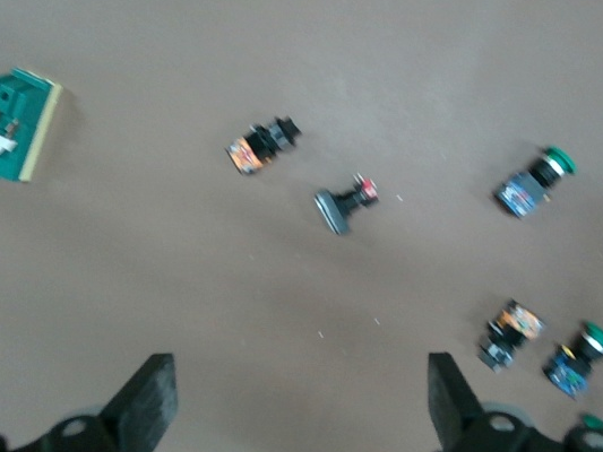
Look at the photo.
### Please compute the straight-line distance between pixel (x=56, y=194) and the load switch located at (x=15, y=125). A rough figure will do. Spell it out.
Nine centimetres

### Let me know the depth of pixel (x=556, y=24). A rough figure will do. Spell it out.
Forty-four centimetres

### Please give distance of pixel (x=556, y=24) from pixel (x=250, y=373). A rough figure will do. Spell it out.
Fifty-two centimetres

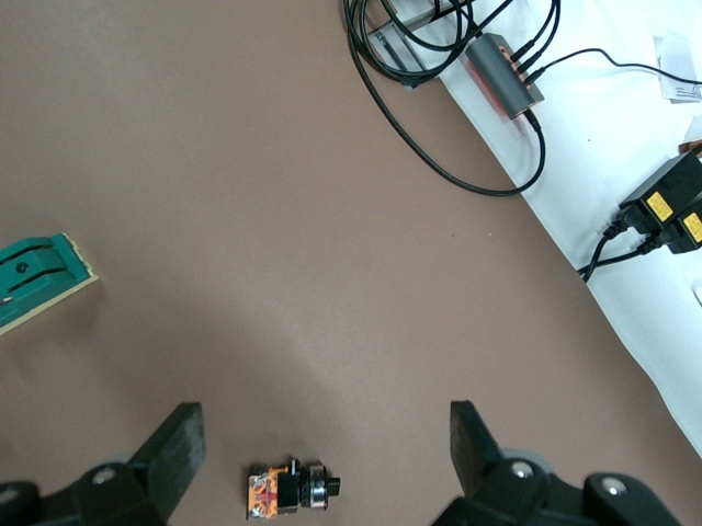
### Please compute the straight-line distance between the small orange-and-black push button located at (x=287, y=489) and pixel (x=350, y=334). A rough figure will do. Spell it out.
Fourteen centimetres

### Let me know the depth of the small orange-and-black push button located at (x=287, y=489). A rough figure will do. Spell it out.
Thirty-five centimetres

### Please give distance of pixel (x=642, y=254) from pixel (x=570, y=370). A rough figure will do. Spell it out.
Seventeen centimetres

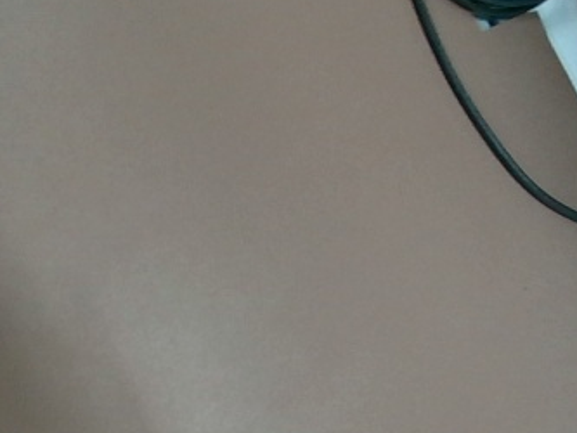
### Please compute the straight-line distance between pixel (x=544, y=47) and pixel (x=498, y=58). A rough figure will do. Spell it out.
Four centimetres

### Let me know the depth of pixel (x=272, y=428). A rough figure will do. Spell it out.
Thirty-six centimetres

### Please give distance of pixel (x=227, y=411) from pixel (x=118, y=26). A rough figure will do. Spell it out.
Twenty-two centimetres

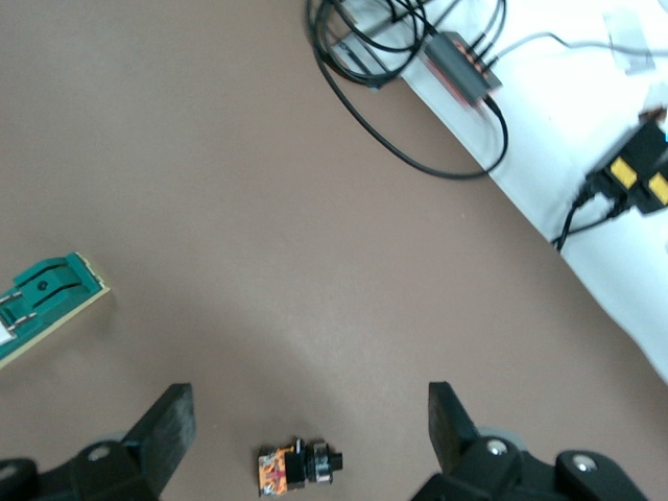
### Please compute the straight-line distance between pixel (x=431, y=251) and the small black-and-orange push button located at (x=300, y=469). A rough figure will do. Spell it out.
Twenty-six centimetres

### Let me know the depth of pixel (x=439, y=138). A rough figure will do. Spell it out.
Forty-eight centimetres

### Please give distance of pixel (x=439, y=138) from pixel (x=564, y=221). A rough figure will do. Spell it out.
Eighteen centimetres

